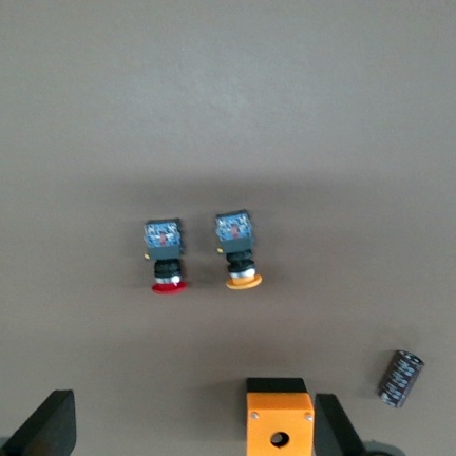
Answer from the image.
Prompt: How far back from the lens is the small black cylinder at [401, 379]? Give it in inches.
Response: 19

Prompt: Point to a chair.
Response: Not in the image.

